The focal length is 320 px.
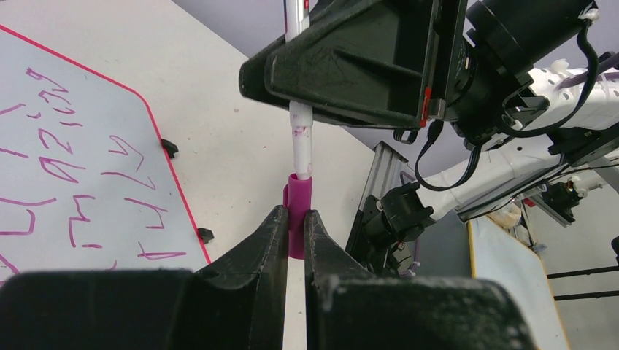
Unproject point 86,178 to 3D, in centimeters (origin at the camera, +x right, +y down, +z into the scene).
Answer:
(-22.3, -0.1, 31.5)

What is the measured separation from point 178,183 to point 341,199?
0.32m

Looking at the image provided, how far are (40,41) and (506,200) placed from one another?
3.020 feet

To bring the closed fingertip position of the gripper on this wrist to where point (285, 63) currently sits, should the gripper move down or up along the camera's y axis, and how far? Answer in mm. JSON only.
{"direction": "up", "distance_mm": 58}

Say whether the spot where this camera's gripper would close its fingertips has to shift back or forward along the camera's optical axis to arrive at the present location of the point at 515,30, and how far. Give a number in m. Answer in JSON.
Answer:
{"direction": "forward", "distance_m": 0.049}

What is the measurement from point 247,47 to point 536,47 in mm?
697

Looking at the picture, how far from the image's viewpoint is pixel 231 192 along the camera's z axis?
0.52m

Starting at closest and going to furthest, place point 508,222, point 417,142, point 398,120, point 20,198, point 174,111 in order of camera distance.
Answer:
point 398,120 → point 20,198 → point 174,111 → point 417,142 → point 508,222

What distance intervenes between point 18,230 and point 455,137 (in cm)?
79.7

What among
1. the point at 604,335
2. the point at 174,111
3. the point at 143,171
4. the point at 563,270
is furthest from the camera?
the point at 563,270

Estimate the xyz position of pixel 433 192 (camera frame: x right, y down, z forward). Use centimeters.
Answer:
(20.2, 2.1, 50.6)

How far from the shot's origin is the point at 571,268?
85.52 inches

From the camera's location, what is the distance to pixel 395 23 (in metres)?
0.15

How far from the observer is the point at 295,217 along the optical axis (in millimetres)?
141

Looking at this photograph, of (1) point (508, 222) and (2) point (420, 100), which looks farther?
(1) point (508, 222)

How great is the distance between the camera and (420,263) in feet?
2.14

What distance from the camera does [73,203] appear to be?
28.6 centimetres

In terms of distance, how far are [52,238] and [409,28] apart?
11.87 inches

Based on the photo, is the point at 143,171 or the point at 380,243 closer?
the point at 143,171

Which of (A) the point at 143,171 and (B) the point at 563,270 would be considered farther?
(B) the point at 563,270

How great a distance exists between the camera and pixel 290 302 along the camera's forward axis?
1.72 inches

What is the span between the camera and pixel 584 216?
229.2 cm

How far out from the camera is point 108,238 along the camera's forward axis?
11.79 inches

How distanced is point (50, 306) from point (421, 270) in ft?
2.27

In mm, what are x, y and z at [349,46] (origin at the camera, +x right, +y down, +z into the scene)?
(17, -56, 133)

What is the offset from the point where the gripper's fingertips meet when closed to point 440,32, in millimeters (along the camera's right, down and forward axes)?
(73, -92, 12)

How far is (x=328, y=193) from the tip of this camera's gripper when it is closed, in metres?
0.49
